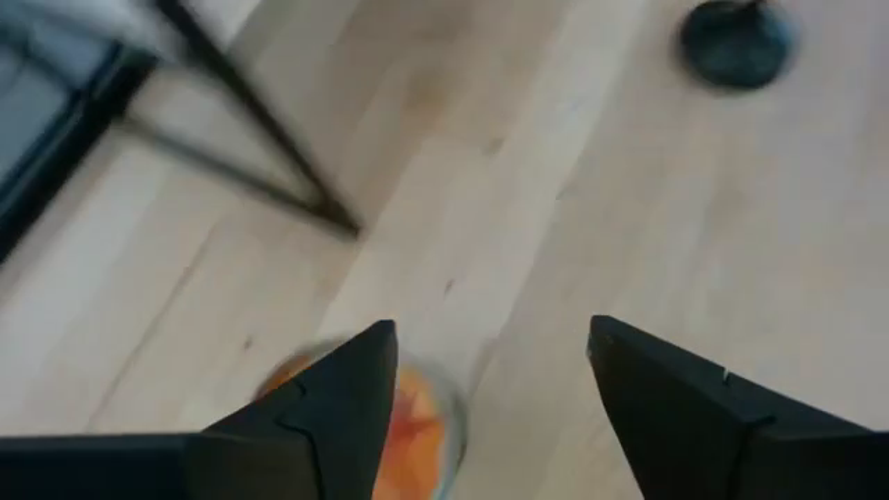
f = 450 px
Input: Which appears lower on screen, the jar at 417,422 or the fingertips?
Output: the jar at 417,422
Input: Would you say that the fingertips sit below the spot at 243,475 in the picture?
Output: no
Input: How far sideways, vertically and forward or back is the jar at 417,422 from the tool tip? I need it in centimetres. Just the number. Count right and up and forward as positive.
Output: (-2.6, -10.3, +8.9)
